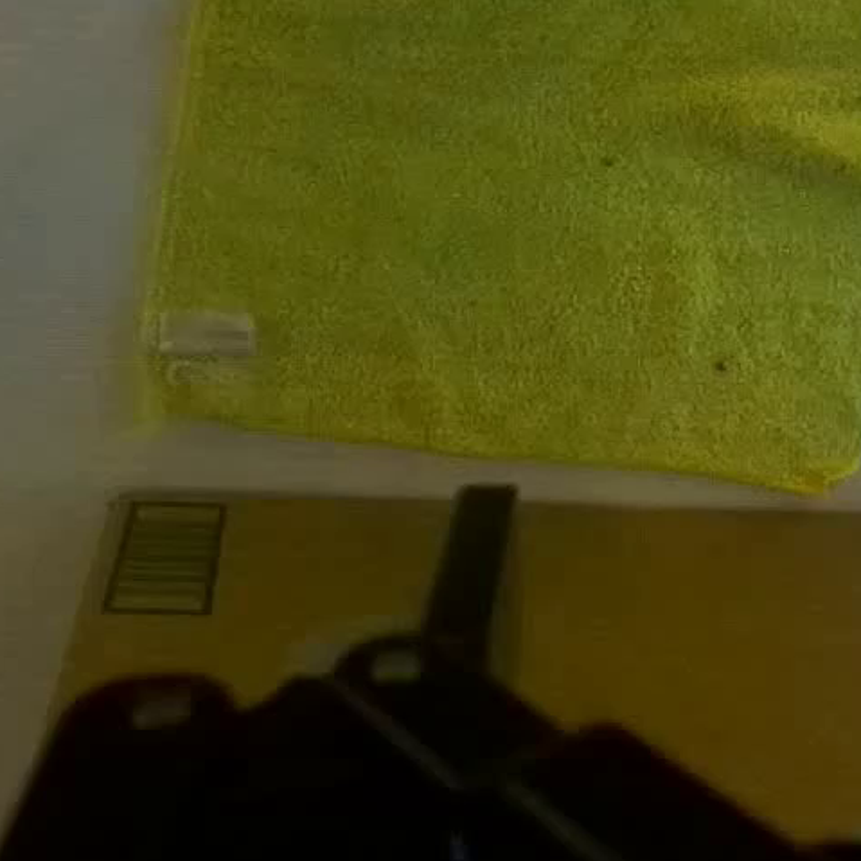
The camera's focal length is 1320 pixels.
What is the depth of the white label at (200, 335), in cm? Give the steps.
Real span ~ 3.7 cm
Endpoints: (159, 335), (256, 335)
Span in the image = 256 - 159 = 97 px
Distance = focal length * real span / span in the image = 1320 * 3.7 / 97 = 50.4 cm
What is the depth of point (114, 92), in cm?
48.3
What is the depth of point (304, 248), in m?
0.520
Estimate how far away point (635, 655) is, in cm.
48.2
